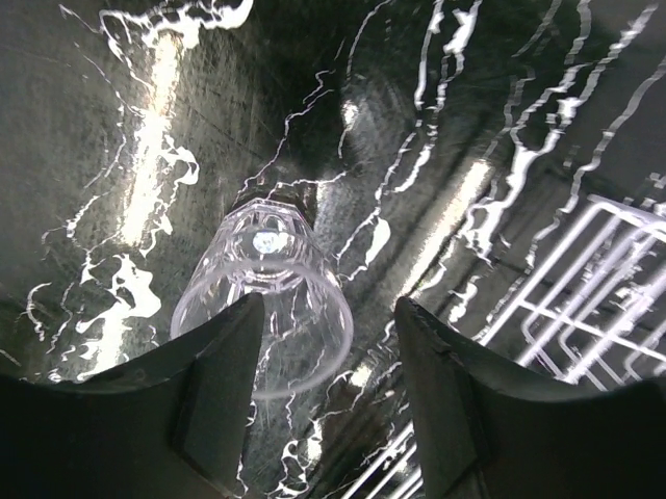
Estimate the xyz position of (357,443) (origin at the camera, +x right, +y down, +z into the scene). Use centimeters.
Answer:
(1.7, 14.2, 30.1)

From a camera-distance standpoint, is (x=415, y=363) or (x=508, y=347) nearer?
(x=415, y=363)

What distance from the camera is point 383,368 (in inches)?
10.36

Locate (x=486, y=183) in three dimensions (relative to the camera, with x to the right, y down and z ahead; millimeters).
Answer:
(77, -35, 204)

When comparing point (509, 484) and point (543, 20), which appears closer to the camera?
point (509, 484)

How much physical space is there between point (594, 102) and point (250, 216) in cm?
17.2

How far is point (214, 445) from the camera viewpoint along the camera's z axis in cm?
8.8

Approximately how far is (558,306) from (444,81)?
163 mm

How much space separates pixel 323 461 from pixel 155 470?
0.274 m

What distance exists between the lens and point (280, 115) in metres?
0.175

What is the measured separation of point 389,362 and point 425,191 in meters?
0.117

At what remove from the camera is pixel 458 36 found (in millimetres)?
167

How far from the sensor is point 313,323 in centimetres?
23.3

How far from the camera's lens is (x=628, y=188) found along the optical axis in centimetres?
21.6

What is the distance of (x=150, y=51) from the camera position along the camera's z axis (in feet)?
0.512

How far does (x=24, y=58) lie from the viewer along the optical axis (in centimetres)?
15.2

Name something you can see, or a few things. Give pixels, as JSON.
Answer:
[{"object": "clear glass", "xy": [262, 282]}]

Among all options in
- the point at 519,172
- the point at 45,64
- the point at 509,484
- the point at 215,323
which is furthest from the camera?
the point at 519,172
